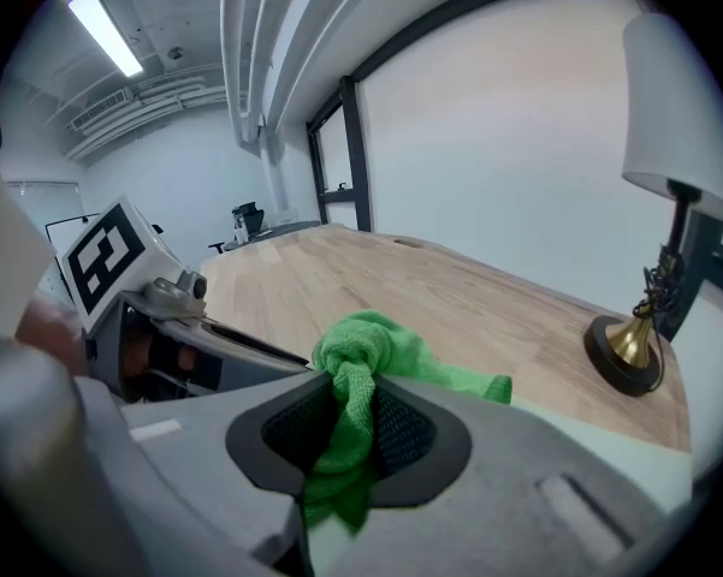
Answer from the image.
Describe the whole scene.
A gripper holds a knotted green cloth near a wooden tabletop in a white room. A lamp with a pale shade and a gold and black base stands on the right, and a second device with a black and white marker is on the left. Pipes and a bright light run along the ceiling, with a dark chair in the background.

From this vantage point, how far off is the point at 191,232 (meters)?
Around 2.022 m.

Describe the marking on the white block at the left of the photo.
black and white square marker

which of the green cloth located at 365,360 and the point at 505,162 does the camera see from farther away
The point at 505,162 lies farther out.

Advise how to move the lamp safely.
Grip it firmly by its stem or base, keep it upright, and make sure the cord doesn't snag.

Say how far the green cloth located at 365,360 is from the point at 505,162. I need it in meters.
My estimate is 0.811 m.

